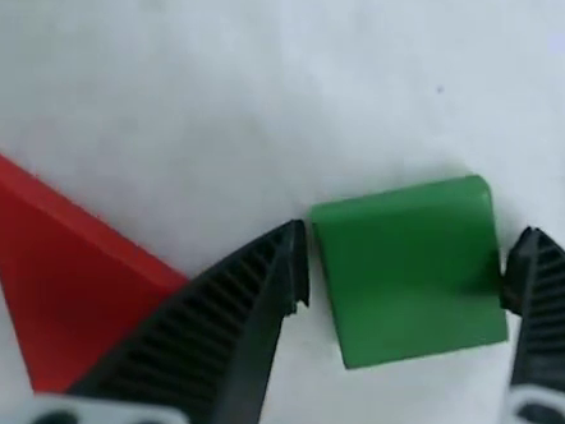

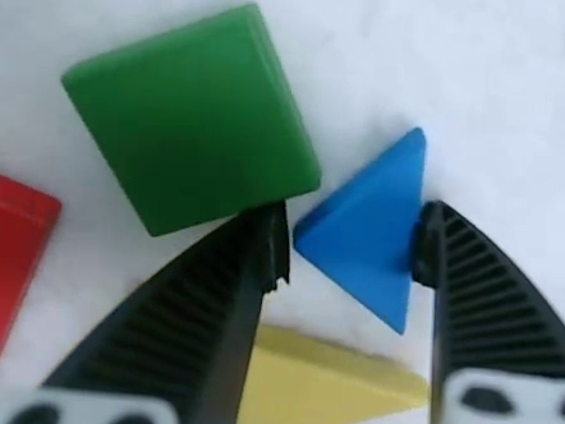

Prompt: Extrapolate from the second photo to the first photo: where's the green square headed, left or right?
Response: Right

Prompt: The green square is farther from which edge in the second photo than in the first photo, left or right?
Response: Right

